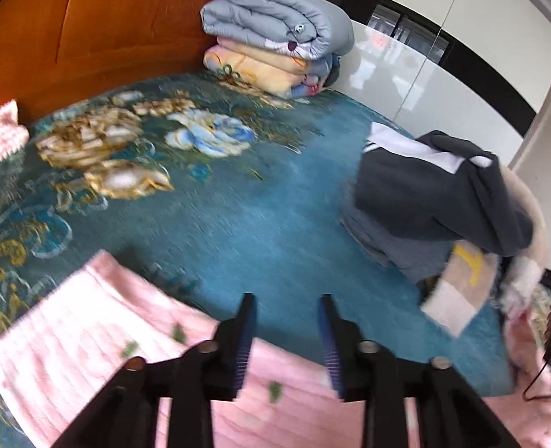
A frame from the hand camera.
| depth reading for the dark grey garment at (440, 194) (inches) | 9.4 |
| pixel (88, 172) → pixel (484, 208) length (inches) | 20.3 |
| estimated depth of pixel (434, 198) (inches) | 9.4 |
